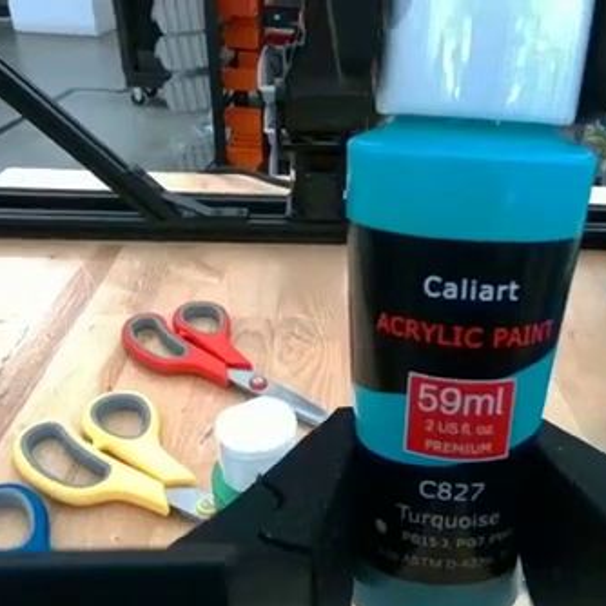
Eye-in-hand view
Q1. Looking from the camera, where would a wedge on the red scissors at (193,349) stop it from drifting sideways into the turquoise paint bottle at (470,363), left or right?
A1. right

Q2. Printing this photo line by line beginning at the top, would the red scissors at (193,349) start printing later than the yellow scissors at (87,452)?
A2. no

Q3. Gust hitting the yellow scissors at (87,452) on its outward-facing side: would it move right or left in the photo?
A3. right

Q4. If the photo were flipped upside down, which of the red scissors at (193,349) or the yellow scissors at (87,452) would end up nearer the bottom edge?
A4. the red scissors

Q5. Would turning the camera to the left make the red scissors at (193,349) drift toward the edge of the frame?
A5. no

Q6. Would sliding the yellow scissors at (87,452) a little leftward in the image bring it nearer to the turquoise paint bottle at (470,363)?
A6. no

